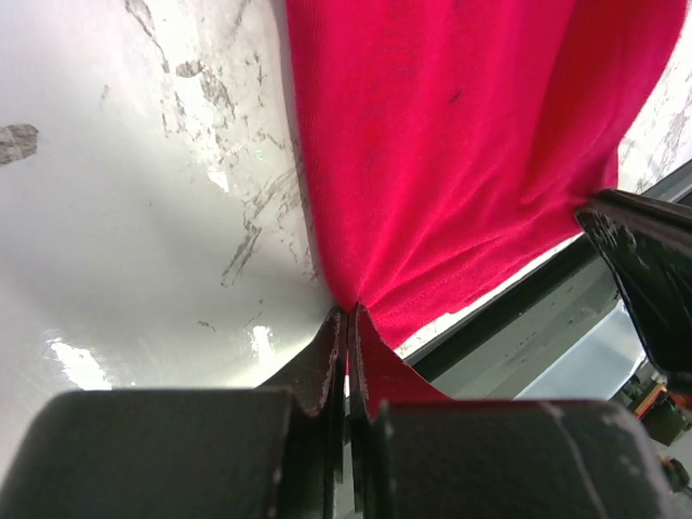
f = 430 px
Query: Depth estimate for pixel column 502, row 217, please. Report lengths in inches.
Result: Looks like 6.9 inches.
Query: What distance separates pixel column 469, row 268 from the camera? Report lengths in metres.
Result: Around 0.178 metres.
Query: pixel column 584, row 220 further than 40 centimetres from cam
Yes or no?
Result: no
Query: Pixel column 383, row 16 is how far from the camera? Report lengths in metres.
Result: Its depth is about 0.099 metres.
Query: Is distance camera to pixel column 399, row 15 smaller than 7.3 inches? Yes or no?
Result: yes
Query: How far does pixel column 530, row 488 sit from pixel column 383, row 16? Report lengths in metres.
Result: Just about 0.101 metres.
